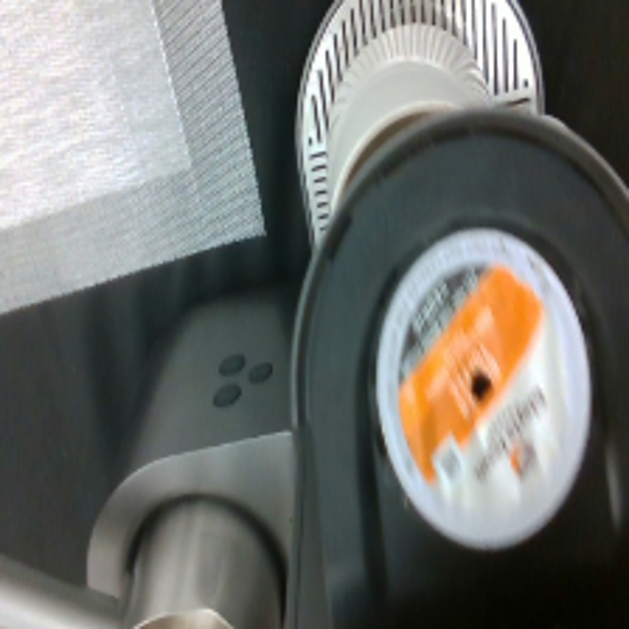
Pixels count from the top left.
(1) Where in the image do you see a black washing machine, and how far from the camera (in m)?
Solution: I don't see any black washing machine in this image.
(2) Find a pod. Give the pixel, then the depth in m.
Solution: (484,386), 0.169 metres
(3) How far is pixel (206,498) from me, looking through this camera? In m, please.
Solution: 0.387 metres.
